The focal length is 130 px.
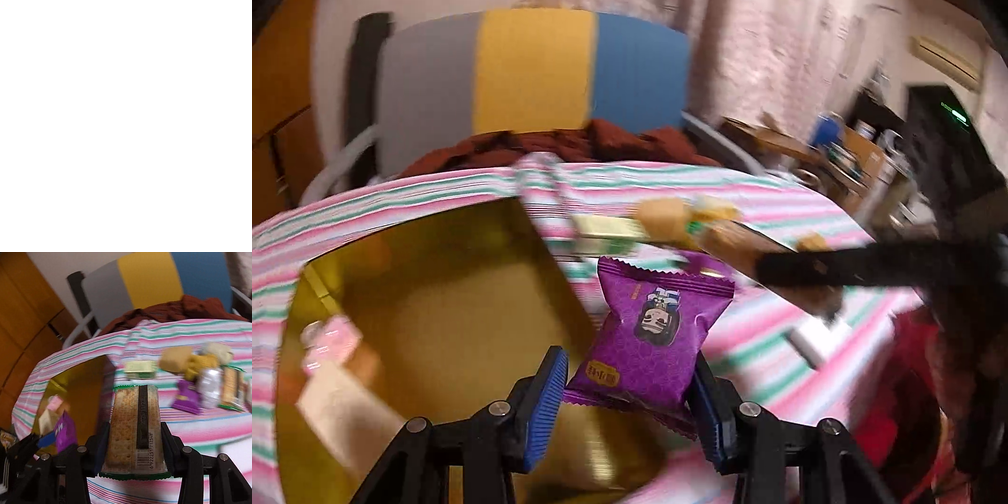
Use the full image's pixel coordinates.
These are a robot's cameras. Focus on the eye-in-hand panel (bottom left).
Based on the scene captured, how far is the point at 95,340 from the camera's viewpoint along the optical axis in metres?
0.553

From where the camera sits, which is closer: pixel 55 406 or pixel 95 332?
pixel 55 406

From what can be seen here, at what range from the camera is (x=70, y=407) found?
1.178 feet

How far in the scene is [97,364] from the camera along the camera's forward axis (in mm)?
363

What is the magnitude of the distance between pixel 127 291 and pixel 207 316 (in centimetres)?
66.3

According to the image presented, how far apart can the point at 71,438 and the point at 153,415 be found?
109 mm

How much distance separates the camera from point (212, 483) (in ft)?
0.150

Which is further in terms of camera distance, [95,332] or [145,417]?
[95,332]

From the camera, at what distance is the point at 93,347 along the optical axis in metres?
0.510

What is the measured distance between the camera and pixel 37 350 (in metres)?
0.991

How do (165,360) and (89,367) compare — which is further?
(89,367)

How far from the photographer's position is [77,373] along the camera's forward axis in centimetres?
40.7

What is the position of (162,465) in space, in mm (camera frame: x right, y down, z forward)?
(27, 65, 77)

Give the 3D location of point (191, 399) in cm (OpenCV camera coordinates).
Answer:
(11.4, 3.6, 20.1)

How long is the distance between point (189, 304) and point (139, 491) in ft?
2.431

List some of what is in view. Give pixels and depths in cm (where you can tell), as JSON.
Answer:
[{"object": "striped pink-and-green cloth-covered counter", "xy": [206, 432], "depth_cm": 17.5}, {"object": "clear green-edged cracker pack", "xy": [134, 428]}]

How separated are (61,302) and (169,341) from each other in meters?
1.533

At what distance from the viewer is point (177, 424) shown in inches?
8.20
